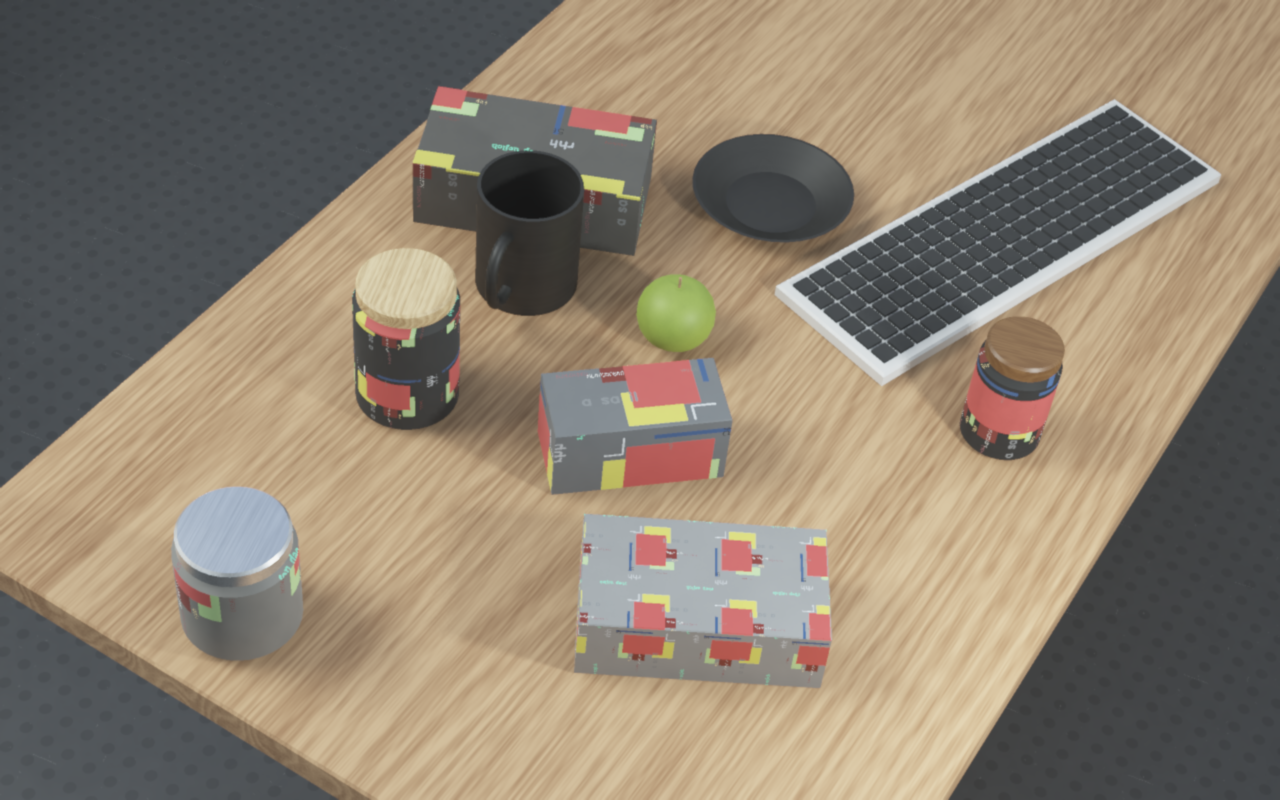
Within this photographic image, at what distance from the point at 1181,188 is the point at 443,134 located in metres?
0.67

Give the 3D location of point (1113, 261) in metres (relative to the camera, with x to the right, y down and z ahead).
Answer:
(0.415, -0.121, 1.816)

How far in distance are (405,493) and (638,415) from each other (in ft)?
0.62

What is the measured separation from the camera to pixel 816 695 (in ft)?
4.85

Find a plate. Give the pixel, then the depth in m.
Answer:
[773,188], 1.842 m

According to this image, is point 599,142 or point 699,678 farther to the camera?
point 599,142

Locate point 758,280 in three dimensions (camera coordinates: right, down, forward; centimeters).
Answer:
(10.1, -10.2, 176.6)

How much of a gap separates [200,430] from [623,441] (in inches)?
13.05

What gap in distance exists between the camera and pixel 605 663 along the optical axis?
1.47 meters

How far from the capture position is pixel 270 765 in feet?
7.01

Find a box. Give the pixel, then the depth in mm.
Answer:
(633,425), 1551 mm

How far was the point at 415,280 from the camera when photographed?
155.2 centimetres

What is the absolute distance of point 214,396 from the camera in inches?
64.14

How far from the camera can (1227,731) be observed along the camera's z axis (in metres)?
2.26

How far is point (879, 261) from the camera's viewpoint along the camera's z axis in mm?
1768

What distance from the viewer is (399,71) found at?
2.92m

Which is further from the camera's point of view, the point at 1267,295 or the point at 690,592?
the point at 1267,295

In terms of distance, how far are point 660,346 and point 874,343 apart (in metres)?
0.18
